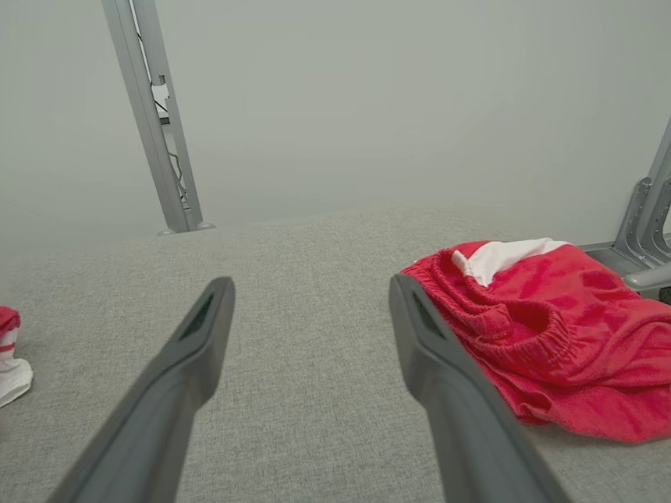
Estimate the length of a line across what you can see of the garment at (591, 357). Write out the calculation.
True size ≈ 15.8 cm
Endpoints: (478, 241), (668, 436)
Size in pixels = √((668 − 478)² + (436 − 241)²) = 272 px
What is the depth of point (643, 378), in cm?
19.5
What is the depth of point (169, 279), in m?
0.337
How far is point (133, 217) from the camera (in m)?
0.707
